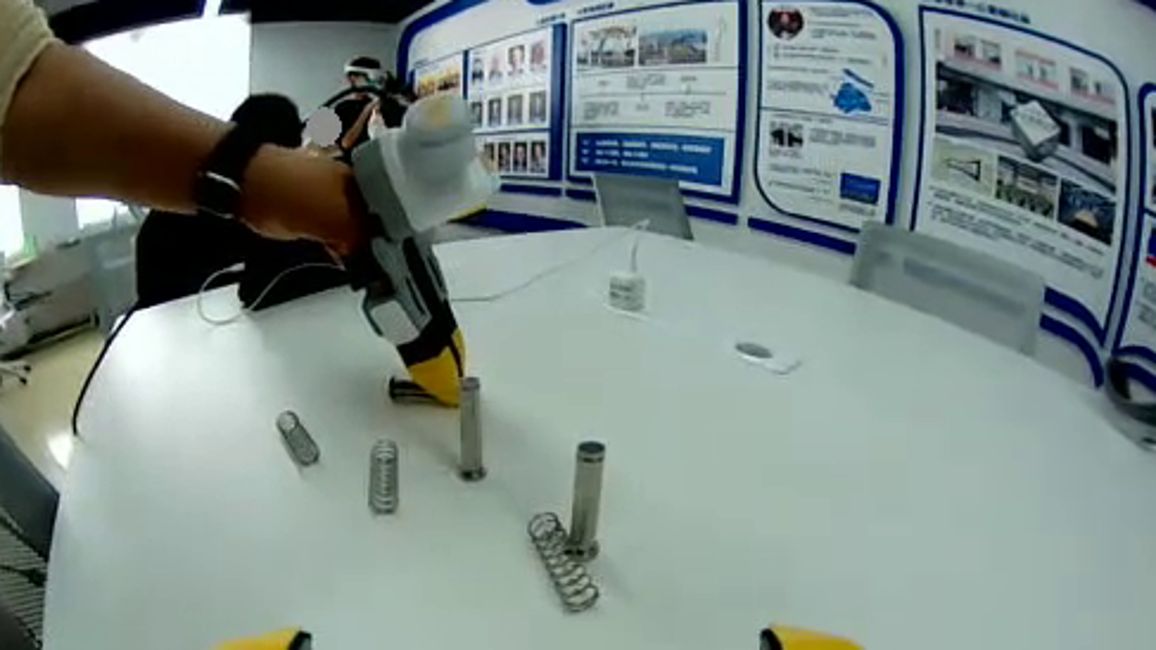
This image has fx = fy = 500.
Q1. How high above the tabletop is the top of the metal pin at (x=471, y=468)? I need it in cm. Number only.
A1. 5.5

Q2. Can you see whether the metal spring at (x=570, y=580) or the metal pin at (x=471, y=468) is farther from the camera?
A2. metal pin

